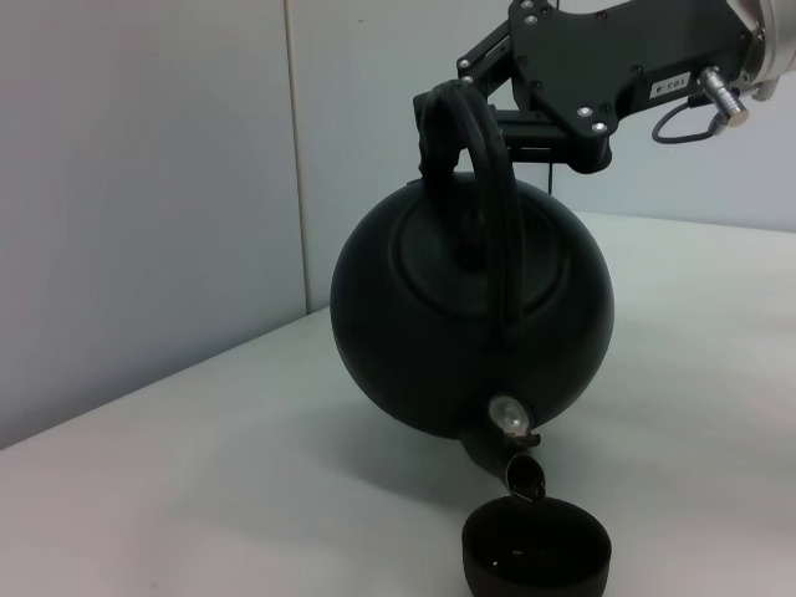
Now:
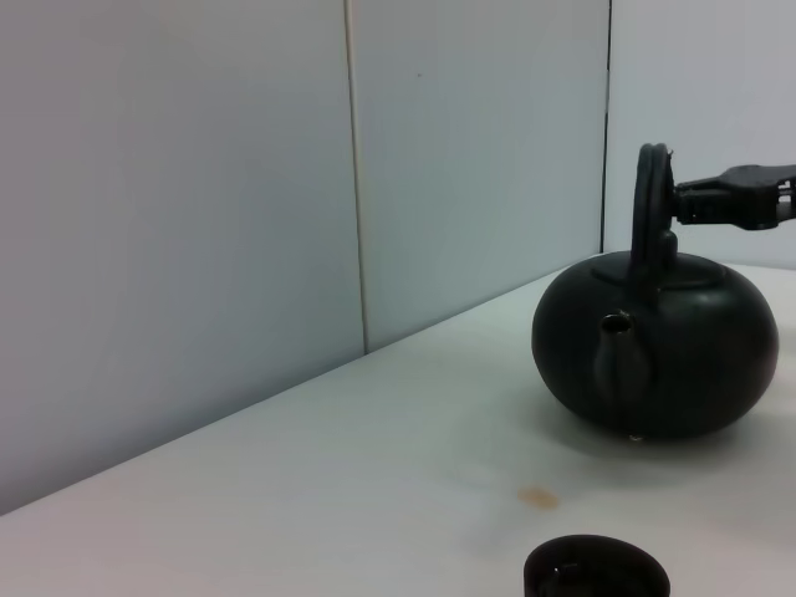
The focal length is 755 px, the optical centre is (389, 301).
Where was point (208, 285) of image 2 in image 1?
[136, 242]
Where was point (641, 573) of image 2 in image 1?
[581, 535]
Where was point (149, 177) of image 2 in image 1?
[67, 125]
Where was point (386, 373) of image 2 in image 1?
[328, 334]
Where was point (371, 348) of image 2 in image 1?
[313, 308]
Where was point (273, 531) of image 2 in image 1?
[205, 500]
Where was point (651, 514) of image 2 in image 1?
[592, 472]
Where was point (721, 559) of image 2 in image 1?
[662, 517]
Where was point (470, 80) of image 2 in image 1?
[415, 27]
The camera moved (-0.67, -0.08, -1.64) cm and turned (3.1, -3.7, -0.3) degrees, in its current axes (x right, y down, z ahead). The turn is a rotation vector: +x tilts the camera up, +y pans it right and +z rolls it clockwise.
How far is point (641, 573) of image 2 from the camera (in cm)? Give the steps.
Match in image 1: (581, 535)
Lens distortion: small
Corrected for the turn = (581, 535) rotated by (-3.1, 3.7, 0.3) degrees = (637, 587)
Shift in y = 587 - 573 = 14 px
Pixels from centre = 587 - 301 = 286 px
Depth = (focal length * move down - pixels from centre * move ahead) / shift = (755 * (-0.08) - 286 * (-1.64)) / 14 = (-60.4 - (-469.04)) / 14 = 408.64 / 14 = 29.2 cm
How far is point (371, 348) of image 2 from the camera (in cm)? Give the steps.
Match in image 1: (313, 308)
Lens distortion: small
Corrected for the turn = (313, 308) rotated by (-3.1, 3.7, 0.3) degrees = (362, 349)
Shift in x = 362 - 371 = -9 px, too small to triangulate
Depth by eye ~ 60.7 cm
